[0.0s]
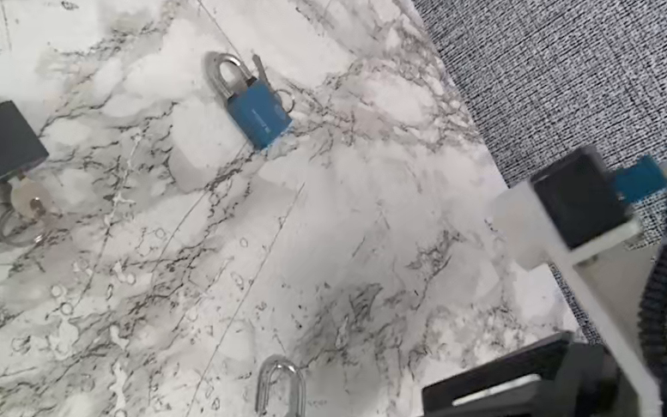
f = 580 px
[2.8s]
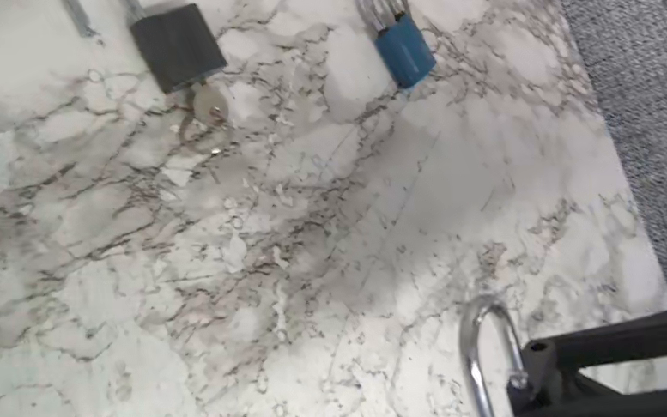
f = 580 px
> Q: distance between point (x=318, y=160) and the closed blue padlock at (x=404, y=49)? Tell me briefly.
Roughly 10.2 cm.
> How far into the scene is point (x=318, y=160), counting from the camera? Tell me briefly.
Maybe 28.3 cm.
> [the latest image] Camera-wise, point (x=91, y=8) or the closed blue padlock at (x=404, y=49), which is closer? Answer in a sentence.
It looks like point (x=91, y=8) is nearer.
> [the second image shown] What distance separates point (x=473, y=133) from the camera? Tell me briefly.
Somewhere near 40.4 cm.
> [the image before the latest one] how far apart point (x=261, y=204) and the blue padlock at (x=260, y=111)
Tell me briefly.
About 5.6 cm, straight-line.
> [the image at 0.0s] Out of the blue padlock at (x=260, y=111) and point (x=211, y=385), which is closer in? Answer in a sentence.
Point (x=211, y=385) is nearer.
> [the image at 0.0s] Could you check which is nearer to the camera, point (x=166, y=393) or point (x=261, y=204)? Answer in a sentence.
Pretty sure it's point (x=166, y=393).
